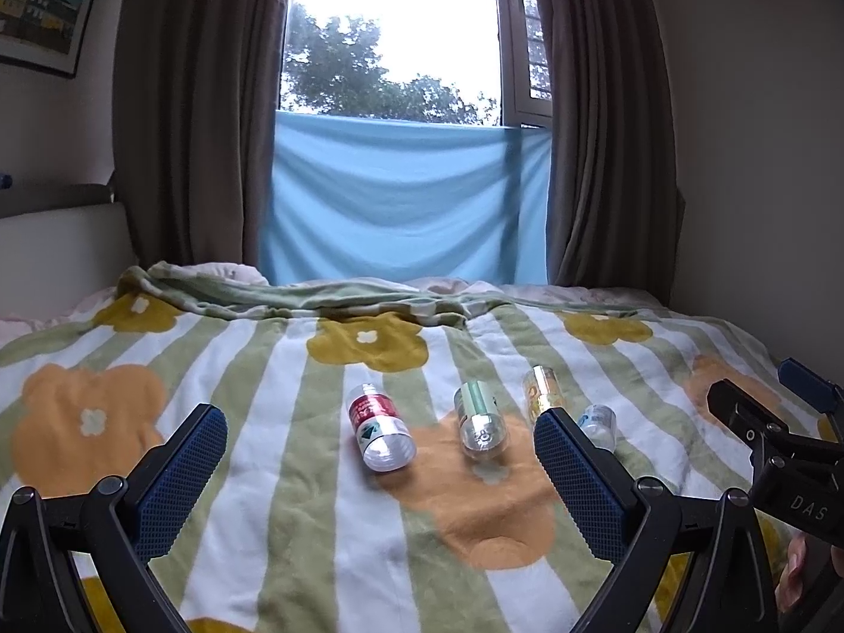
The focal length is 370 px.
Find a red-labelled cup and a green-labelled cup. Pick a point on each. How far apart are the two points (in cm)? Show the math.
Red-labelled cup: at (380, 436), depth ≈ 39.8 cm
Green-labelled cup: at (479, 425), depth ≈ 42.5 cm
Offset across the image ≈ 12.2 cm
Depth offset = 42.5 - 39.8 = 2.7 cm
Straight-line distance = √(offset across the image² + depth offset²) = √(12.2² + 2.7²) = 12.5 cm
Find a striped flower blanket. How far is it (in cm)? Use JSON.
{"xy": [264, 504], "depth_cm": 33.4}
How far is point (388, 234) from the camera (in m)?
1.246
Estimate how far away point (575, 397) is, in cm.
55.2
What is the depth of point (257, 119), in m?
1.011
